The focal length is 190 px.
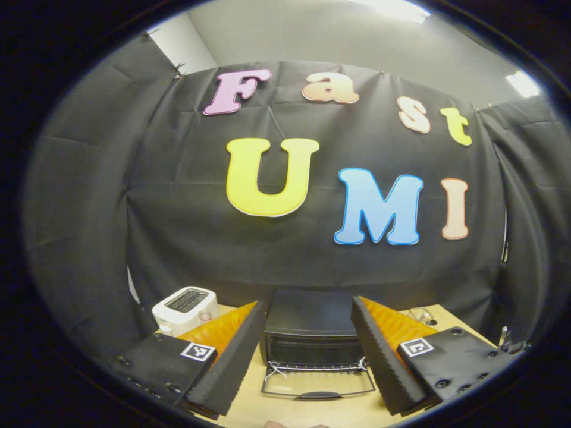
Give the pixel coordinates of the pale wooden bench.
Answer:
(290, 410)

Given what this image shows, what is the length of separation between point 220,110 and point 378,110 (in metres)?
0.692

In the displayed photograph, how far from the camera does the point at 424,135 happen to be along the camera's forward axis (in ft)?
2.009

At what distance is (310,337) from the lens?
0.319 meters

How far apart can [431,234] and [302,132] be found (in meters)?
0.705

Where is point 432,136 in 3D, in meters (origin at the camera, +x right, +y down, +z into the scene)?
(0.660, -0.416, 0.608)

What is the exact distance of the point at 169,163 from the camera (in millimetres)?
689

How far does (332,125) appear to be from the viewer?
2.139 feet

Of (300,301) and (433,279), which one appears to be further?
(433,279)

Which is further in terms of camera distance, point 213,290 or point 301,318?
point 213,290

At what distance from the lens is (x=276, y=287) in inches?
26.16

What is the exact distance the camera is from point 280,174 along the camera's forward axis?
67.6 cm

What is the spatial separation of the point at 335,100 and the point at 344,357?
3.482 feet

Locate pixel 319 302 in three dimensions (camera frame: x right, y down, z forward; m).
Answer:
(0.089, 0.282, 0.471)

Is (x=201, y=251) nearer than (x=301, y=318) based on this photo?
No

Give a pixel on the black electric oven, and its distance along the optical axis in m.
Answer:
(311,330), 0.342 m

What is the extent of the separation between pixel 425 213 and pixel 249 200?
2.273 ft

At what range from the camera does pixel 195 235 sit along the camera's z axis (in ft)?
2.226

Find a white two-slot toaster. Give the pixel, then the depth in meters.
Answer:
(186, 309), 0.422 meters

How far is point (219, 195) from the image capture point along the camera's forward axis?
0.673 m
